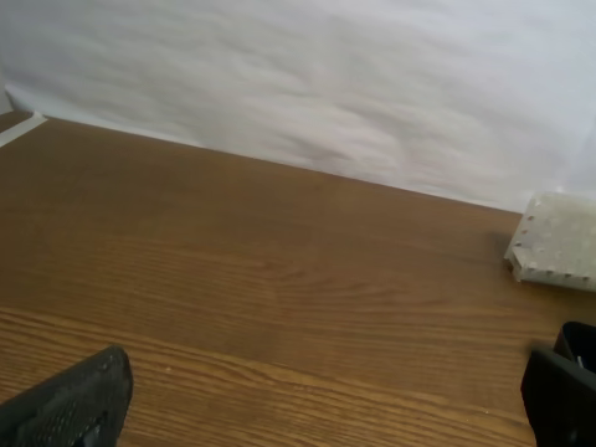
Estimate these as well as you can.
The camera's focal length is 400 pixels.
How far past the fingertips, in the pointing direction, is the white perforated test-tube rack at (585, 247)?
A: 330 mm
B: 553 mm
A
Looking at the image, does the white perforated test-tube rack sit to the right of the end effector?
A: No
B: Yes
B
